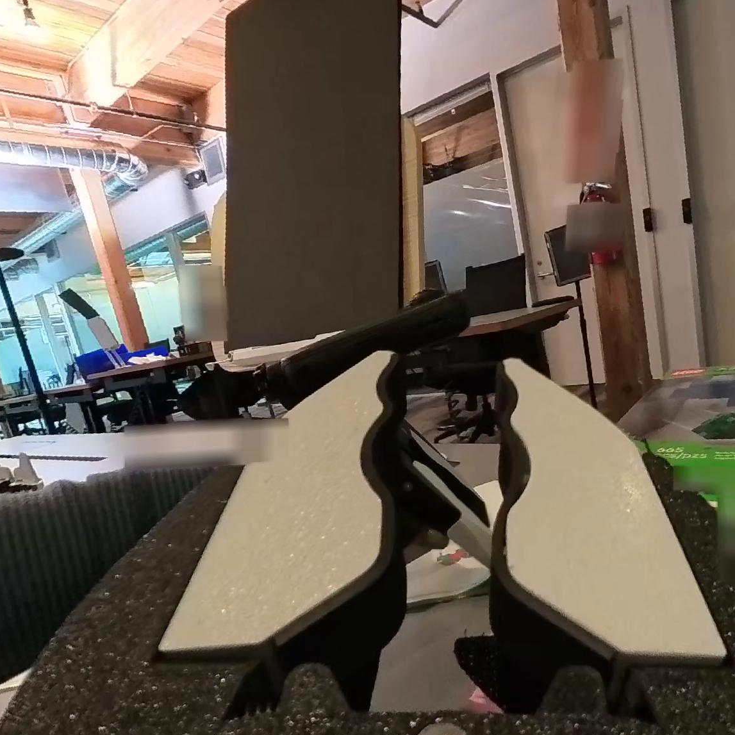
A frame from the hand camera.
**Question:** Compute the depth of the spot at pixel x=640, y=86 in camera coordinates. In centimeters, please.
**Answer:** 319.2

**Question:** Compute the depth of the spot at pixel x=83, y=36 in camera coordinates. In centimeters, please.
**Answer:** 473.8

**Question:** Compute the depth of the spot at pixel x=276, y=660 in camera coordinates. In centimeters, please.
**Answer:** 6.2

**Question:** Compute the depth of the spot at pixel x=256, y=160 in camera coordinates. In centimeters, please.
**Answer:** 66.9

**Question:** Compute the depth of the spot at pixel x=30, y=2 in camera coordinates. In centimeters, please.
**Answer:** 427.8

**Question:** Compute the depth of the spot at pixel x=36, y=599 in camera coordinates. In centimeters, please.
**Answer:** 23.8

